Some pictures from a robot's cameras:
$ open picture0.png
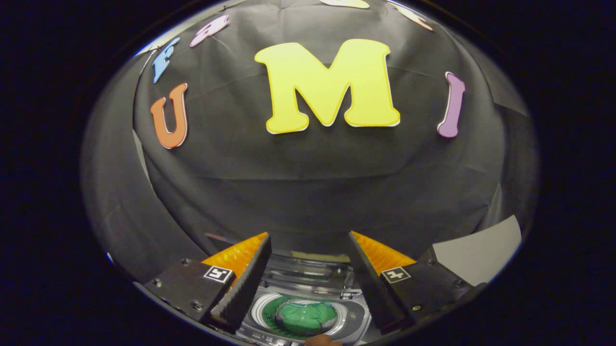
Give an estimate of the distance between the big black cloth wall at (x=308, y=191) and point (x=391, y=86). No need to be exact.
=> 45cm.
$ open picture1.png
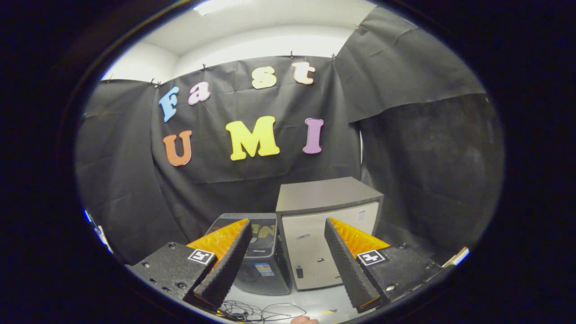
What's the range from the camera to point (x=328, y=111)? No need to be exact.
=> 102cm.
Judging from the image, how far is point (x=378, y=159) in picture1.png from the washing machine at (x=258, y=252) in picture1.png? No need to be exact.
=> 90cm.
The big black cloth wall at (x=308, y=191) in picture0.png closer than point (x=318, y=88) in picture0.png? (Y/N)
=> N.
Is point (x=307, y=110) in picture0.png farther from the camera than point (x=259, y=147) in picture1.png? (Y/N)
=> N.
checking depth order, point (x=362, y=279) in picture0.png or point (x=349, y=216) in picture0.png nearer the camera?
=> Point (x=362, y=279) in picture0.png.
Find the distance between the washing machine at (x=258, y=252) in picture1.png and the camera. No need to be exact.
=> 49cm.
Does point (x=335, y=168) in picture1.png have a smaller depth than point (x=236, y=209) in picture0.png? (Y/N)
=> N.
